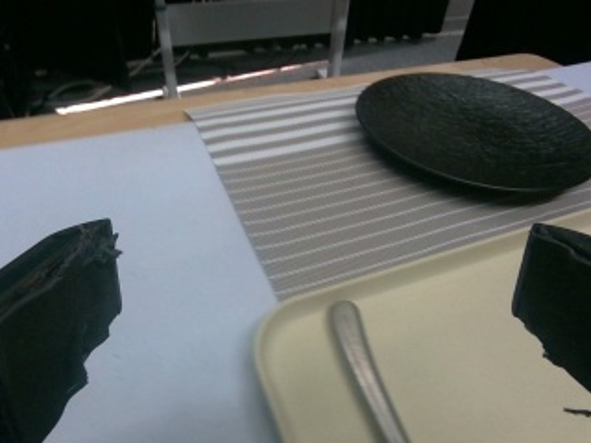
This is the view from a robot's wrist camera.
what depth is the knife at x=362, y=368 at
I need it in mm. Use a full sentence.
The distance from the camera to the knife at x=362, y=368 is 200 mm.

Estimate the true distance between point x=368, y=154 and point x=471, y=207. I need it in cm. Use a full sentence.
Point x=471, y=207 lies at a distance from point x=368, y=154 of about 9.7 cm.

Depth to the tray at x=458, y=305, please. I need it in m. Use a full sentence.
From the lens, the tray at x=458, y=305 is about 0.236 m away.

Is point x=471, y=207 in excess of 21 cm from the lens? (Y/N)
Y

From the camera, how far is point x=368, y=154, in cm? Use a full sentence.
In this image, the depth of point x=368, y=154 is roughly 35.6 cm.

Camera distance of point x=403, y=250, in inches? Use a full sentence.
The camera is separated from point x=403, y=250 by 10.7 in.

